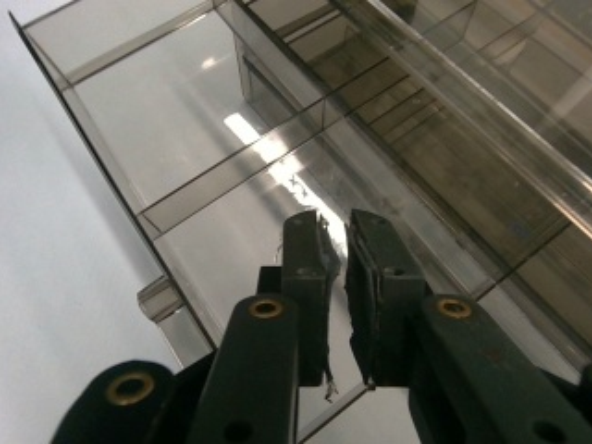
Seen from the camera, the surface at <41, 230> lies at a depth of 20.2 centimeters.
The pulled-out drawer seen at <185, 139> sits 22.1 centimeters from the camera.
Looking at the surface at <161, 69> and the surface at <389, 272>, the one further back is the surface at <161, 69>.
Relative to the camera, the surface at <204, 235> sits at a depth of 20.0 centimeters.
The photo places the surface at <213, 124> at a depth of 22.4 centimeters.
Measured from the camera, the farther of the surface at <252, 256> and the surface at <548, 60> is the surface at <548, 60>.
Measured in 3D, the distance from the surface at <389, 272> to the pulled-out drawer seen at <185, 139> is 17.4 centimeters.
